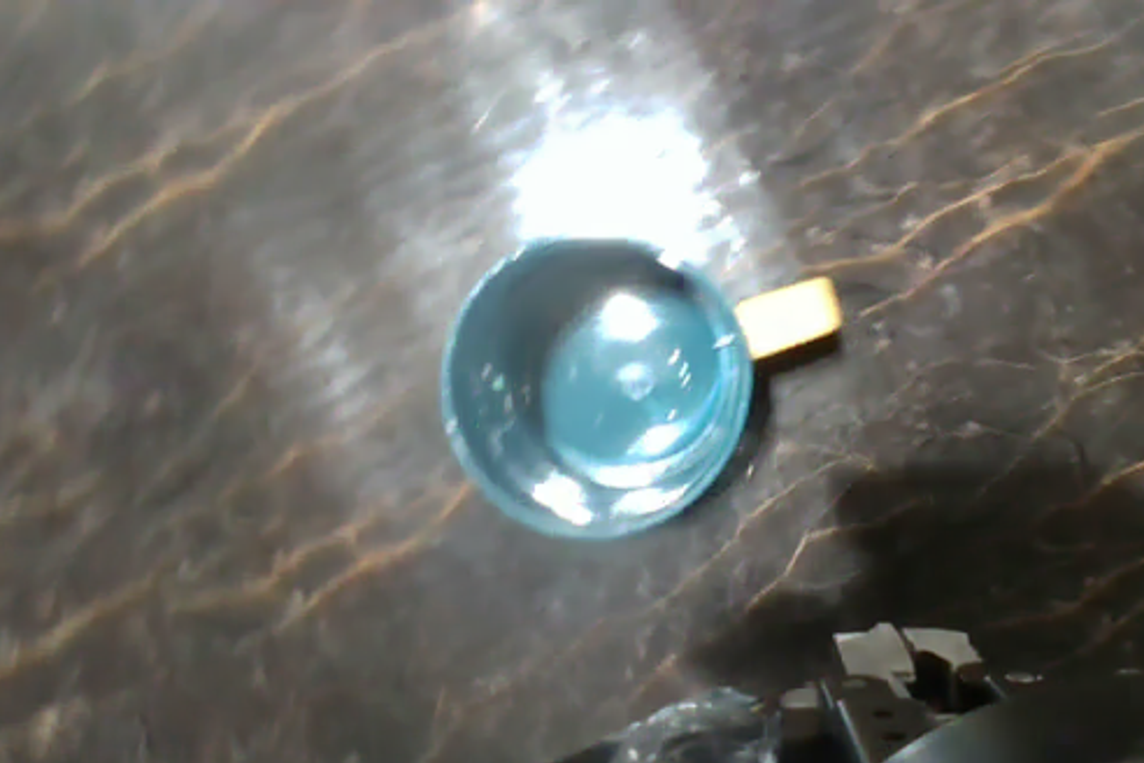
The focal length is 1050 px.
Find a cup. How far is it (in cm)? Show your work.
Position in the image: (601, 352)
Endpoints: (446, 359), (745, 418)
Span in pixels = √((745 − 446)² + (418 − 359)²) = 305 px
Physical span ≈ 10.0 cm
Depth = focal length × physical span ÷ span in pixels = 1050 × 10.0 ÷ 305 = 34.4 cm
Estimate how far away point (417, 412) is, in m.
0.376
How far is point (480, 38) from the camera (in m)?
0.369
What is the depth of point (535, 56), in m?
0.369
